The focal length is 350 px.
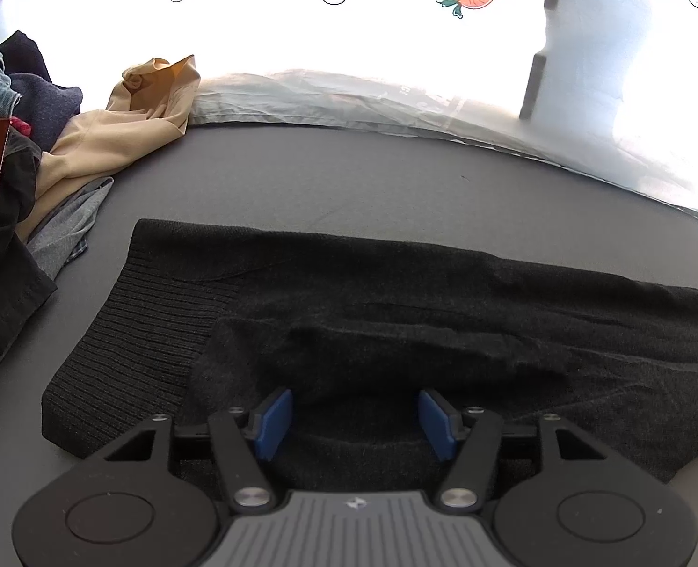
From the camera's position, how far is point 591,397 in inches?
5.69

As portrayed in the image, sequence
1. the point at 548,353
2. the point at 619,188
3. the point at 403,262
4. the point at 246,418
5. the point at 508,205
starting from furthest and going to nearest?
1. the point at 619,188
2. the point at 508,205
3. the point at 403,262
4. the point at 548,353
5. the point at 246,418

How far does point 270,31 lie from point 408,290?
0.34m

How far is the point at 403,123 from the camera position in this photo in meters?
0.35

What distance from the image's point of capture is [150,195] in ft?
0.97

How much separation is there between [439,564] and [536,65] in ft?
1.32

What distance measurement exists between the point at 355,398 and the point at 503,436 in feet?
0.26

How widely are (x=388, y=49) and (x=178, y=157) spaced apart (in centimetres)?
25.7

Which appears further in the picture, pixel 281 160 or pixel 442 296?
pixel 281 160

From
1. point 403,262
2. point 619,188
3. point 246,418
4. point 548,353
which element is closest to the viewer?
point 246,418

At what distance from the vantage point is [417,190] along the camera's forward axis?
11.15 inches

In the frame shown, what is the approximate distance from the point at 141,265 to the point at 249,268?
7.9cm

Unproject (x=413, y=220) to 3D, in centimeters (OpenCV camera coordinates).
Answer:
(4.8, -4.8, 25.7)

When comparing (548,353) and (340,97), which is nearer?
(548,353)

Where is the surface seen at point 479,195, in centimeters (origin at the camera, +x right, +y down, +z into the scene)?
(11.2, -7.8, 28.1)

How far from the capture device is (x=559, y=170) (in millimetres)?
325

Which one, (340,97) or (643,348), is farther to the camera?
(340,97)

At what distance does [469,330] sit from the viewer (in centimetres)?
17.5

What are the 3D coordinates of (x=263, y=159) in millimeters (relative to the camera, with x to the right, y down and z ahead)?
(-84, -122, 321)

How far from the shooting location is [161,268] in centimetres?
19.9

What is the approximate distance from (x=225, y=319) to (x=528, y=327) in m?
0.17

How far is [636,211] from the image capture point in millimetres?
288

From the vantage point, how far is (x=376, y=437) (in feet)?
0.47
